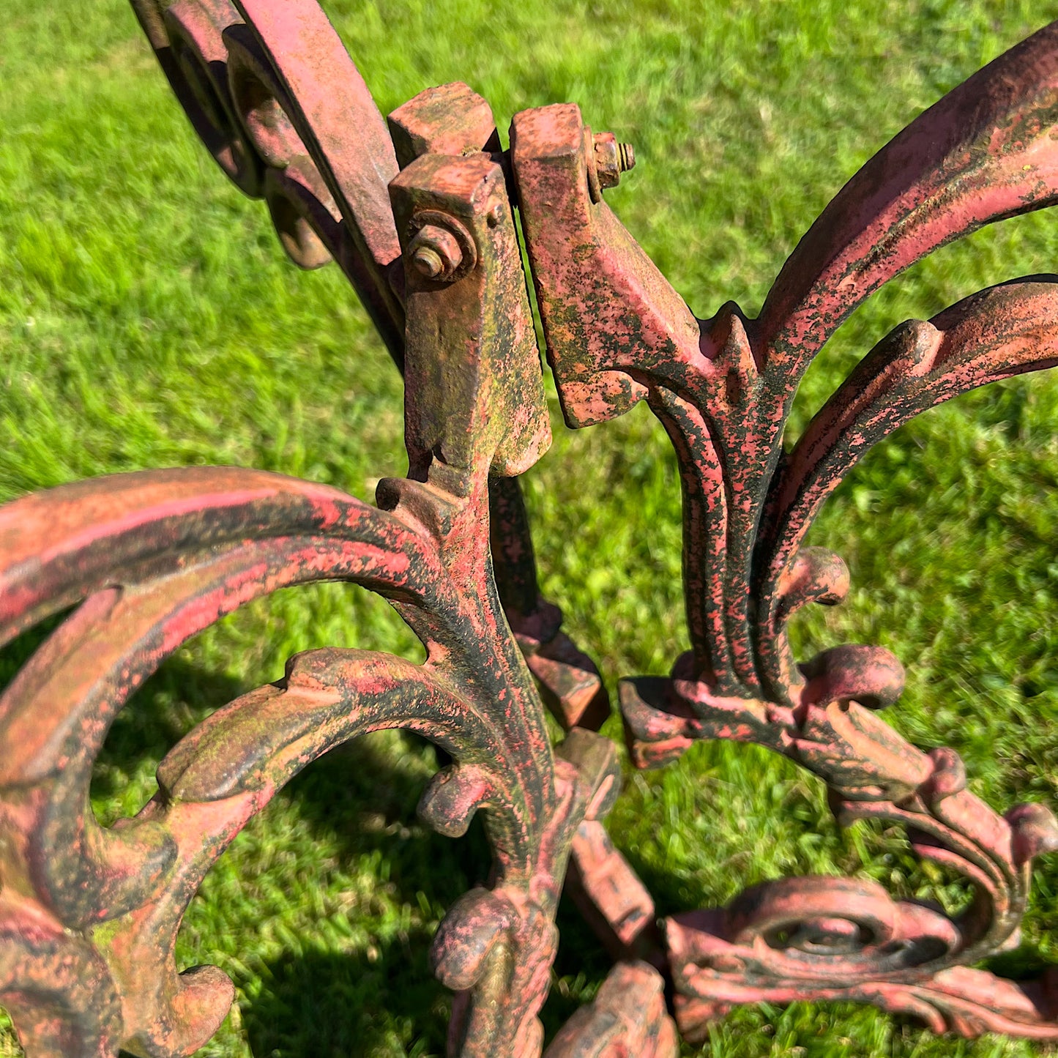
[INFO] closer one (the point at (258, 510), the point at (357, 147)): the point at (258, 510)
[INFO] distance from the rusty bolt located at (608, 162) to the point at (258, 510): 16.2 centimetres
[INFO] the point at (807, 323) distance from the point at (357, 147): 18.0 centimetres
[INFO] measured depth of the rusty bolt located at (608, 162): 48.4 centimetres
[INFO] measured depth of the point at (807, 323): 50.9 centimetres
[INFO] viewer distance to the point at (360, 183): 55.2 centimetres
